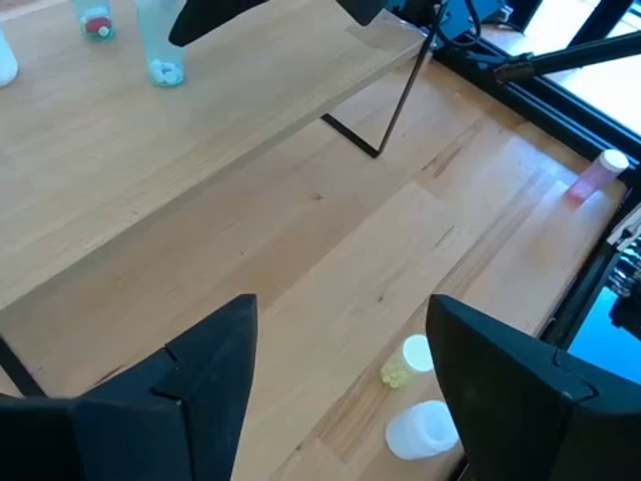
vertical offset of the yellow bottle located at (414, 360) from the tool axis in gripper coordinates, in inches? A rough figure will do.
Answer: down 5
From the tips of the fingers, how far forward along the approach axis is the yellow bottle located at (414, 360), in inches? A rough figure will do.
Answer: 6
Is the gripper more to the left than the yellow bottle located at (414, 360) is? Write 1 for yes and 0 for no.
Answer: 1
